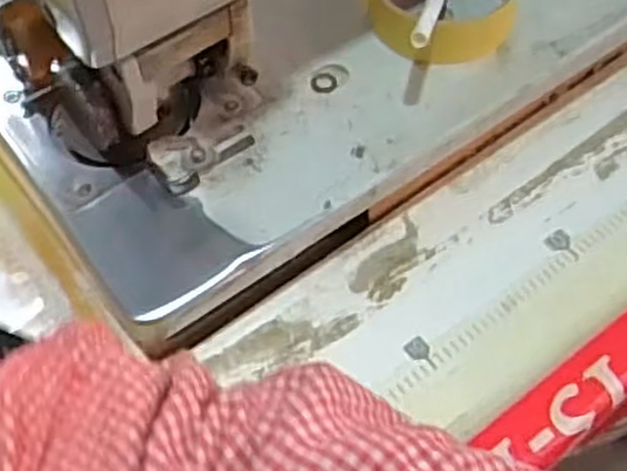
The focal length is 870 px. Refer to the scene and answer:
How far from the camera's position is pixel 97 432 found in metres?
0.250

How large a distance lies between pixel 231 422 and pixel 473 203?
0.272 meters

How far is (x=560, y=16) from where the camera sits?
0.490 meters

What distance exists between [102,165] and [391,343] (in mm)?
172

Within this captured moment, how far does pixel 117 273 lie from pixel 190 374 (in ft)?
0.581

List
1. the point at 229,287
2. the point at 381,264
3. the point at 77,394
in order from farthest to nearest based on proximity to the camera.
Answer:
the point at 381,264, the point at 229,287, the point at 77,394

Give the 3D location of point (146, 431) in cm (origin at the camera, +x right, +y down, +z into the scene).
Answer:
(-4.6, 5.4, 24.4)

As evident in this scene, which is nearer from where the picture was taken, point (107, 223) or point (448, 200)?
point (107, 223)

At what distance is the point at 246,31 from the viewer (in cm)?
41.2

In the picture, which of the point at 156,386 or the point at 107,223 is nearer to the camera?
the point at 156,386

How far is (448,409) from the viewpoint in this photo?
41.6 cm

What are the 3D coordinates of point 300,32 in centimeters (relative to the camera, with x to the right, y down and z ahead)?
(-0.8, -11.6, 49.1)

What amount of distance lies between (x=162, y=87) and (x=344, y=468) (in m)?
0.274

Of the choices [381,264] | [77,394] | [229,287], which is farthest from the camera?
[381,264]

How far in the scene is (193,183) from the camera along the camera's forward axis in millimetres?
424

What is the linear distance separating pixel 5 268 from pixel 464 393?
0.229 meters

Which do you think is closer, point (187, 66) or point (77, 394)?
point (77, 394)

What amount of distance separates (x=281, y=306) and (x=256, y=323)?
0.052ft

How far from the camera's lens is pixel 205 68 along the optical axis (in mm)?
442

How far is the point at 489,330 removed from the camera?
44.0cm

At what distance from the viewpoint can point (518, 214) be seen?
48.3 cm

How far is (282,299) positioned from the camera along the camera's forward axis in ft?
1.486

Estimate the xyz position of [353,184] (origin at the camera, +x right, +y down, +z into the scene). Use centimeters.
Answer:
(2.0, -2.5, 42.9)
